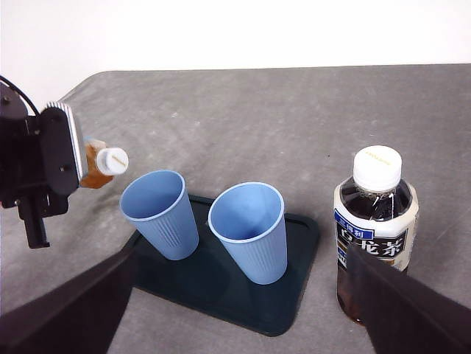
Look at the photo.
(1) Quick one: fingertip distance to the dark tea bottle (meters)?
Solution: About 0.15 meters straight-line.
